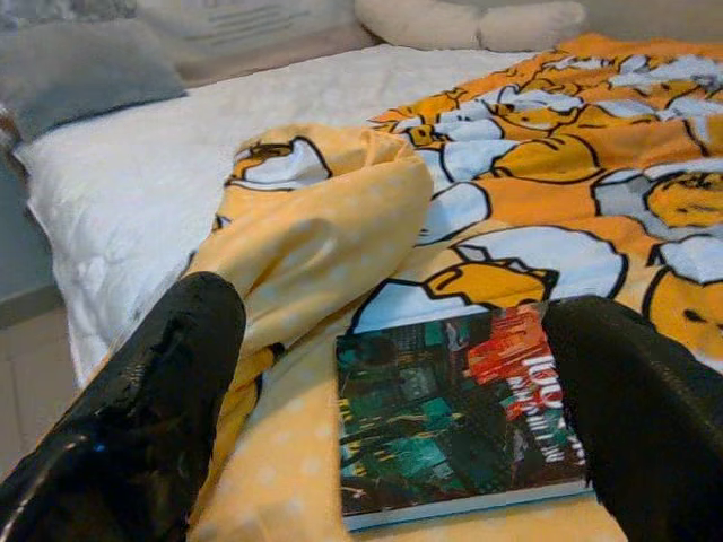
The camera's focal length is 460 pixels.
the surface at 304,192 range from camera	36 centimetres.
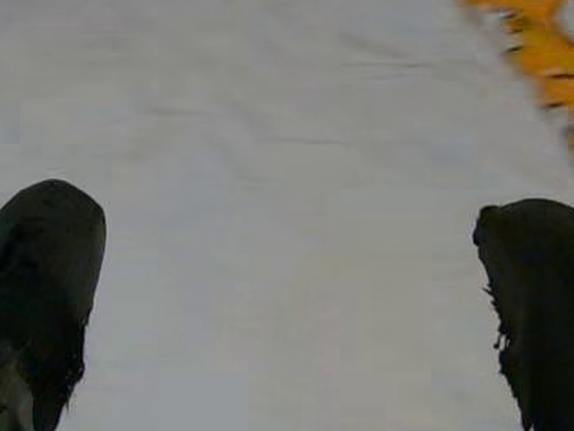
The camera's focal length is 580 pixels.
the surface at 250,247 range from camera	38 centimetres.
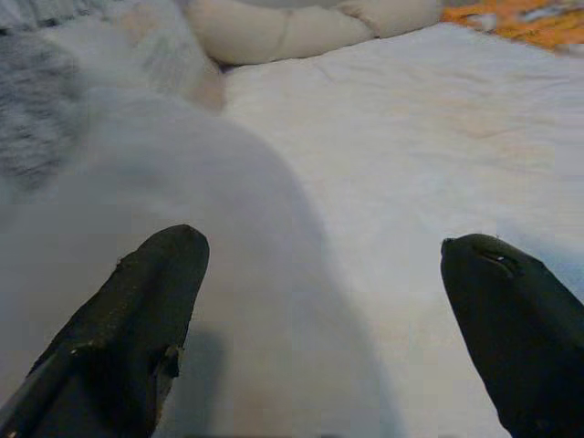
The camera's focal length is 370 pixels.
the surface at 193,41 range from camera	89 centimetres.
